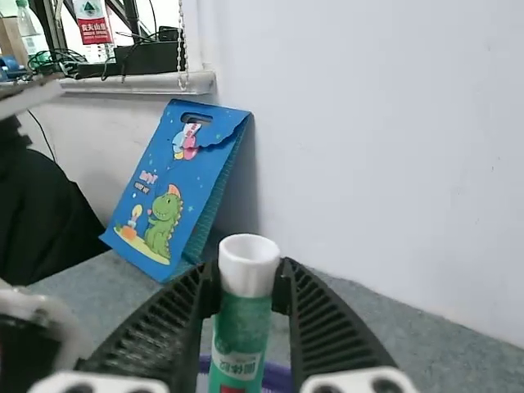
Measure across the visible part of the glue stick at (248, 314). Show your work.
True span: about 1.8 cm
Edge pixels: (219, 312), (270, 316)
Span in pixels = sqrt((270 - 219)^2 + (316 - 312)^2) = 51 px
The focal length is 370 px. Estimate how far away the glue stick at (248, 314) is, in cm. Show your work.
Depth = focal length * true span / span in pixels = 370 * 1.8 / 51 = 13.1 cm
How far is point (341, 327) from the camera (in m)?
0.094
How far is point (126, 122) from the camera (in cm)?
77.9
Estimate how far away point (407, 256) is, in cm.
43.4
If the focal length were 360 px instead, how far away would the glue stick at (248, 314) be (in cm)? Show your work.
Depth = focal length * true span / span in pixels = 360 * 1.8 / 51 = 12.7 cm
